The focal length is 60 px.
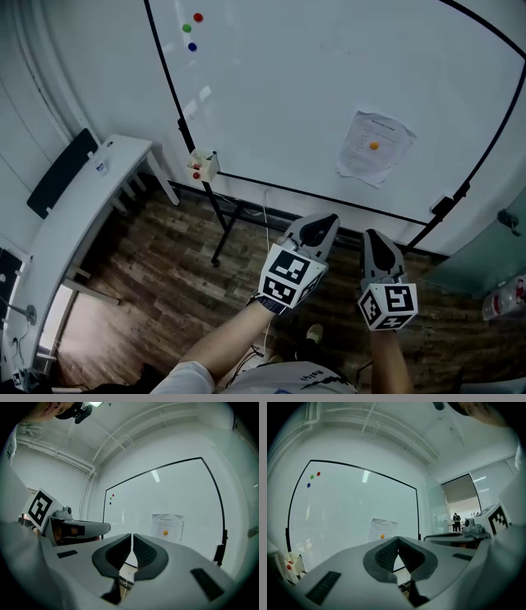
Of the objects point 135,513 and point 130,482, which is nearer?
point 135,513

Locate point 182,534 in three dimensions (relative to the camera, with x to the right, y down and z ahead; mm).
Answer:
(325, 180, 286)

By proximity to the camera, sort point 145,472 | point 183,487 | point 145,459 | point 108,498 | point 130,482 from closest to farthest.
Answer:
1. point 183,487
2. point 145,472
3. point 130,482
4. point 108,498
5. point 145,459

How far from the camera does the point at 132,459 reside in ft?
3.72

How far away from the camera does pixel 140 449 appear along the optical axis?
41.69 inches

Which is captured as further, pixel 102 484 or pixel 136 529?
pixel 102 484

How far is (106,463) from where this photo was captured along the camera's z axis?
2005 millimetres

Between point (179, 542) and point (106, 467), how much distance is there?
98.78 inches

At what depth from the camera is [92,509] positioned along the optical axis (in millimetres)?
1695

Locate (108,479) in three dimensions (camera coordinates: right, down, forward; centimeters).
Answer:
(-59.1, -68.4, 153.6)

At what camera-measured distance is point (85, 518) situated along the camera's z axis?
1486mm

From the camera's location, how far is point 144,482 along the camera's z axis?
51.3 cm

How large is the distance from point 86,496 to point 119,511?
161.8 centimetres

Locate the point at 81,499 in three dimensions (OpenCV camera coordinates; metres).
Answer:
(-1.408, -0.166, 1.480)

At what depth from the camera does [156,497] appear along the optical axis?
429mm

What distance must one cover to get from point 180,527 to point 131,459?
4.716 feet

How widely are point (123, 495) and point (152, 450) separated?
1.06 metres

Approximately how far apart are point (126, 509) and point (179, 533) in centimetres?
46.3

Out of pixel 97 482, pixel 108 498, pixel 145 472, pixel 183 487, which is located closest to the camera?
pixel 183 487

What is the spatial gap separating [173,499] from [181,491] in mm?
82

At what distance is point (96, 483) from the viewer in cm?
192.6

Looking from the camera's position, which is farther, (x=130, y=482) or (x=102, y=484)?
(x=102, y=484)

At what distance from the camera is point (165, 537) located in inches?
13.62
